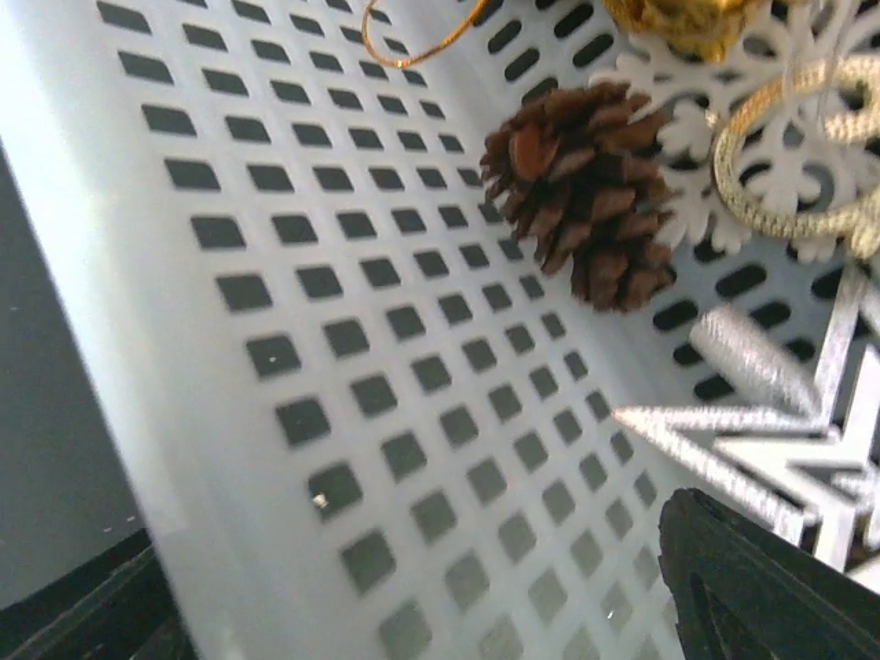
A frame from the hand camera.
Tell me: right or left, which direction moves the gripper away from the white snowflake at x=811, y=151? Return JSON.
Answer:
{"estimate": "left"}
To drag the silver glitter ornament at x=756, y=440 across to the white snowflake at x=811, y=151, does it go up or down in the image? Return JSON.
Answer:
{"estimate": "up"}
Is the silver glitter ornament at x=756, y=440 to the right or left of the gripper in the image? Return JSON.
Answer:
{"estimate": "right"}
